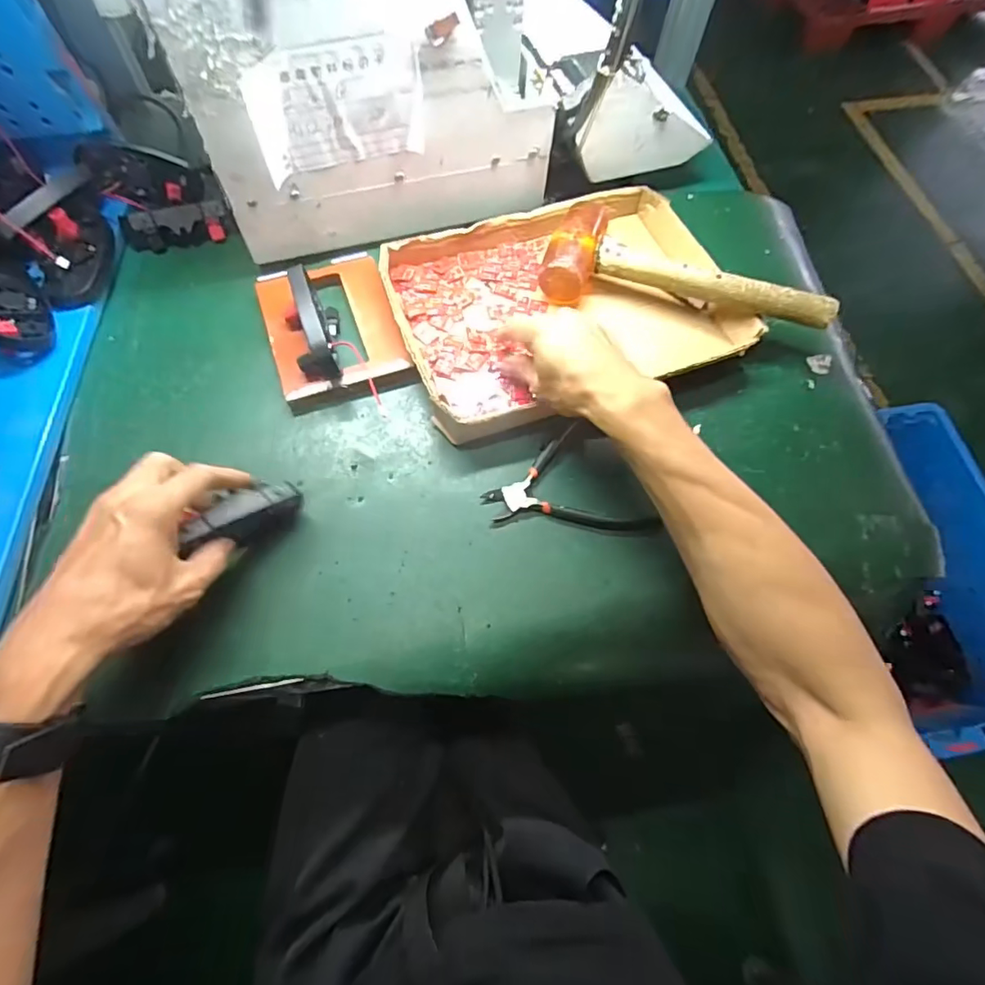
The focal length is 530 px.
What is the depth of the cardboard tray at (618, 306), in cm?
53.2
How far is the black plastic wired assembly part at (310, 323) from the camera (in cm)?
48.6
